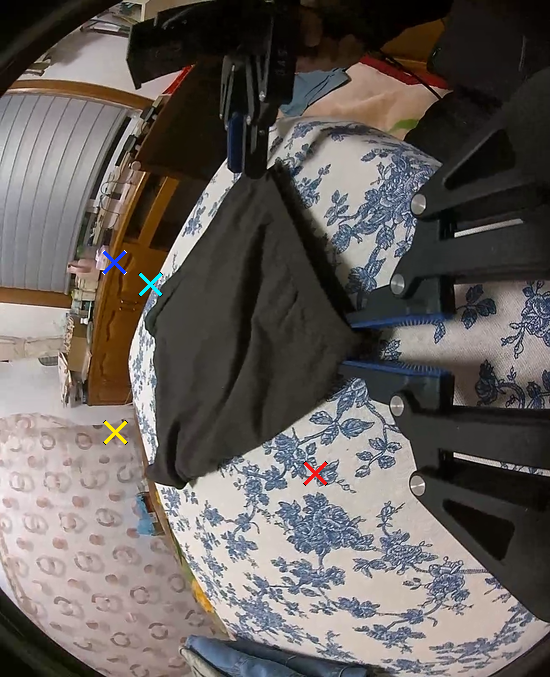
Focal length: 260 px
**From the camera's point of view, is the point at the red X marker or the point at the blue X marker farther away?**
point at the blue X marker

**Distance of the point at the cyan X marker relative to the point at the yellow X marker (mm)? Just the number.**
1285

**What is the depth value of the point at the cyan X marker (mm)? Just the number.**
1293

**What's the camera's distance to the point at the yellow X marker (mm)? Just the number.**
1712

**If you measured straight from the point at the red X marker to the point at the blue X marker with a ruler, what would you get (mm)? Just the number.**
1389

